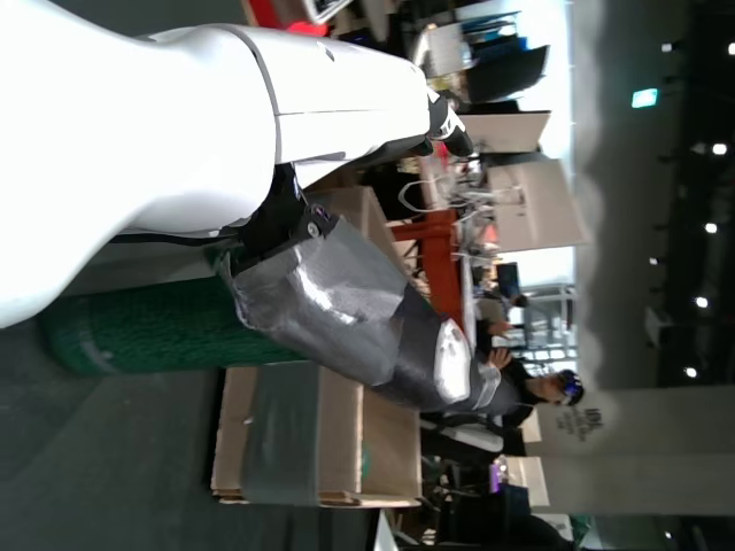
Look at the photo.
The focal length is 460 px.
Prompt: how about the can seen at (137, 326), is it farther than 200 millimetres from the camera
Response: No

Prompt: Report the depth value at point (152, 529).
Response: From the viewpoint of this photo, point (152, 529) is 230 millimetres away.

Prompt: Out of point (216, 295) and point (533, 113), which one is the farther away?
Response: Ranking point (216, 295) and point (533, 113) by depth, the farther comes out as point (533, 113).

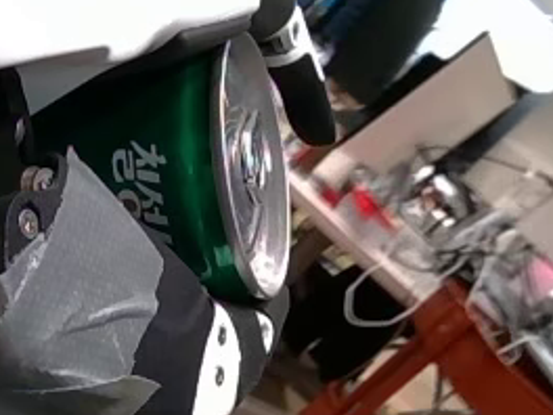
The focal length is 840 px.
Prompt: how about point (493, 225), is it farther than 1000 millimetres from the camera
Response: Yes

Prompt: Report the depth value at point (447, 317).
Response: From the viewpoint of this photo, point (447, 317) is 1348 millimetres away.

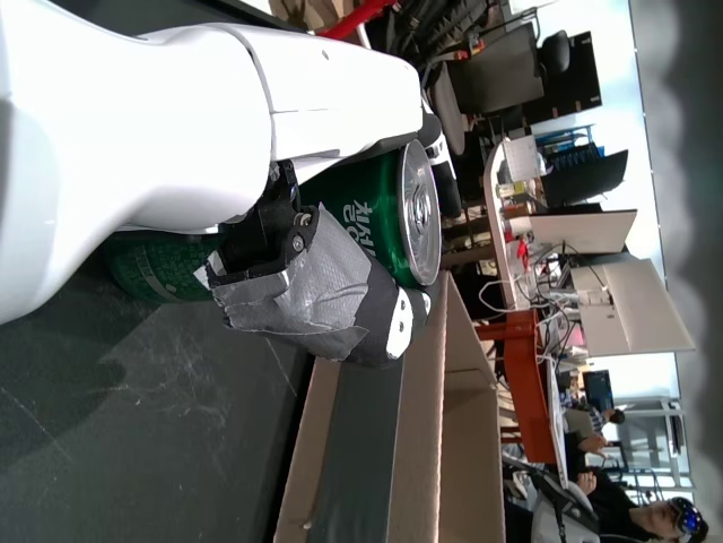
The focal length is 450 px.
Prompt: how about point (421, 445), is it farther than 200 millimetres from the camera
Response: Yes

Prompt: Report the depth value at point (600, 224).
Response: From the viewpoint of this photo, point (600, 224) is 1534 millimetres away.

